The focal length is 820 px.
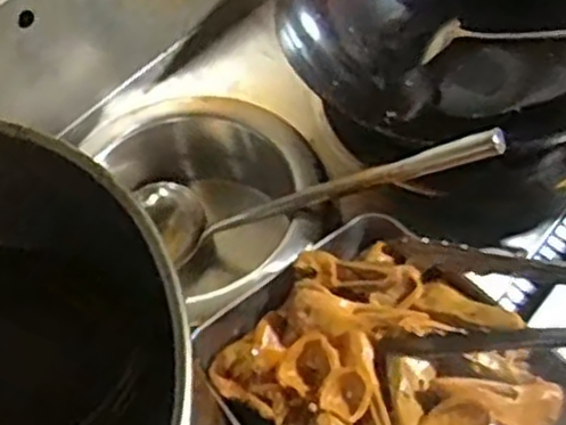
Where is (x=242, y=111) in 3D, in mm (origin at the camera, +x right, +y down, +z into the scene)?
(-46, -115, 939)

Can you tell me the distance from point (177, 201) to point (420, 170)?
32.8cm

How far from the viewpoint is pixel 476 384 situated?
0.654m

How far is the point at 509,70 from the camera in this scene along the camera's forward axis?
2.957 ft

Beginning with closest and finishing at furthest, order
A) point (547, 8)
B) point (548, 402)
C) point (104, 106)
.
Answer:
1. point (548, 402)
2. point (547, 8)
3. point (104, 106)

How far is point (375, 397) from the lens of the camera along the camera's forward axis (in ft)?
2.177

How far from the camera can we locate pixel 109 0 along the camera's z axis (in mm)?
925

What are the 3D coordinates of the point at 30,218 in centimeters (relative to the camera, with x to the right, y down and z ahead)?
(-20.9, 0.5, 69.8)

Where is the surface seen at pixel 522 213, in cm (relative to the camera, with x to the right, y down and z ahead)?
(25.4, 0.1, 85.5)

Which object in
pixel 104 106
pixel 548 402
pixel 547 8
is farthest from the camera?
pixel 104 106

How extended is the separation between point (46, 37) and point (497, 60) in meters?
0.492

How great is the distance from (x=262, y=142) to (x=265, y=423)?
13.06 inches

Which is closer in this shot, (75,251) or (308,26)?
(75,251)

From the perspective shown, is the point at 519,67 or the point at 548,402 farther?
the point at 519,67

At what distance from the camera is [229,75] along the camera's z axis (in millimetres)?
1025

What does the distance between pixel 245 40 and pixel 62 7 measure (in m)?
0.270

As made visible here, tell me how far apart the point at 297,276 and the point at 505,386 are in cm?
21.8

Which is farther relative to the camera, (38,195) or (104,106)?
(104,106)

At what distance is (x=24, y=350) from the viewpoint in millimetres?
731

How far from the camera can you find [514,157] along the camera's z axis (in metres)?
0.843

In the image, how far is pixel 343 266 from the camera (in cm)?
75.3

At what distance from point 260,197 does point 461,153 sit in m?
0.322

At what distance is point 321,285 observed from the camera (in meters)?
0.745
